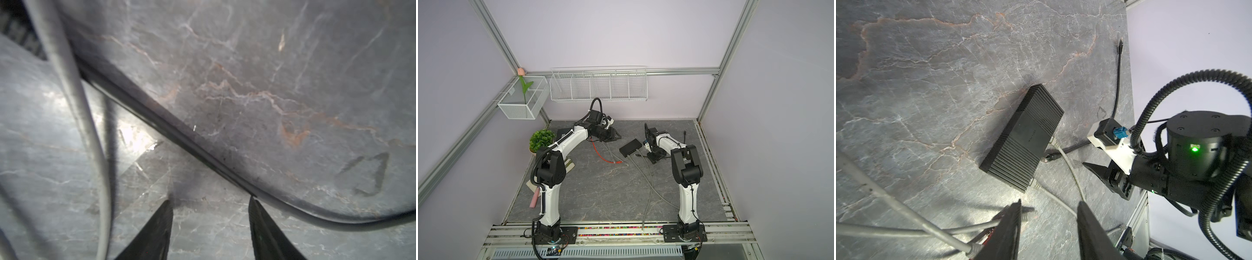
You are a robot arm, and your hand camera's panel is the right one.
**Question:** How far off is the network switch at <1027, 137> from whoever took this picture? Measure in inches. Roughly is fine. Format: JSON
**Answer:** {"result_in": 8}

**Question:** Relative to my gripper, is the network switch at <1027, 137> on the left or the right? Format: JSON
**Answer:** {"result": "left"}

